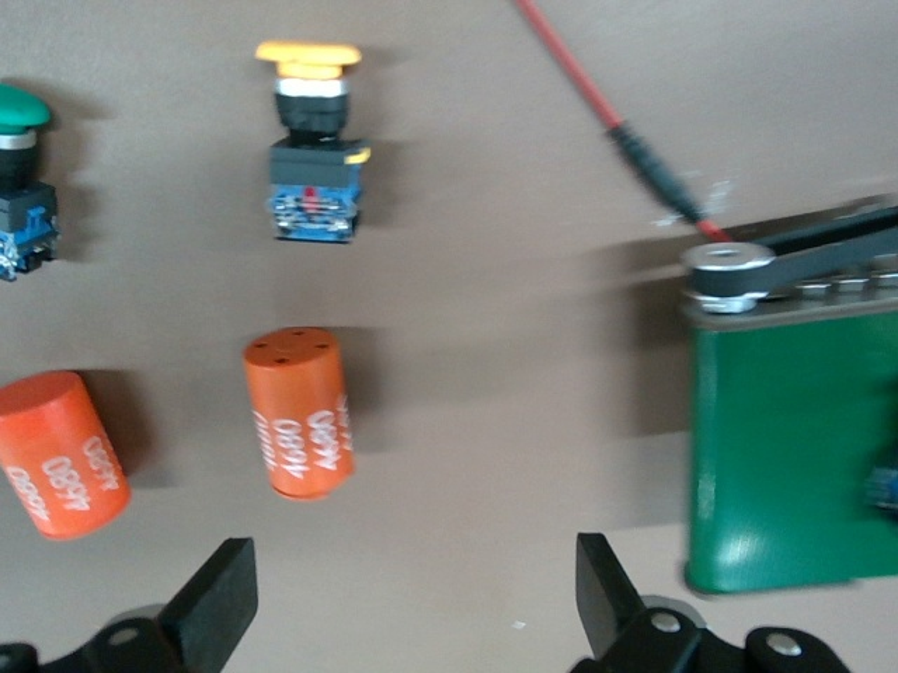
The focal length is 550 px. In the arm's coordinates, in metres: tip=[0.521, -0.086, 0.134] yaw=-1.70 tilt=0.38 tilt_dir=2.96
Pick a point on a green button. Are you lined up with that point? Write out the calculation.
Green button: pixel (18, 180)
Spot straight below the gripper: (437, 341)
Gap right in the picture: about -0.178 m
Gap up in the picture: about 0.092 m
Picture right, in the arm's axes = (cos(yaw), sin(yaw)) = (cos(-1.70), sin(-1.70)) = (-0.129, -0.992)
Picture up, in the arm's axes = (-sin(yaw), cos(yaw)) = (0.992, -0.129)
Move = gap right * picture right + gap up * picture up = -0.178 * (-0.129, -0.992) + 0.092 * (0.992, -0.129) = (0.114, 0.165) m
New position = tip + move = (0.521, -0.086) + (0.114, 0.165) = (0.635, 0.079) m
Length of the move = sqrt(0.114^2 + 0.165^2) = 0.201 m
Lined up (within 0.02 m)? 0.201 >= 0.02, so no
